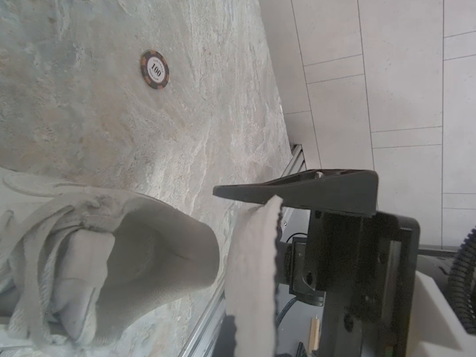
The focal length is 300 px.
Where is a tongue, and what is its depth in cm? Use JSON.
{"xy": [82, 276], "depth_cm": 12.9}
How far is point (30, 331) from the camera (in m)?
0.123
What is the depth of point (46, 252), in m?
0.131
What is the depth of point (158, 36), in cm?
34.2
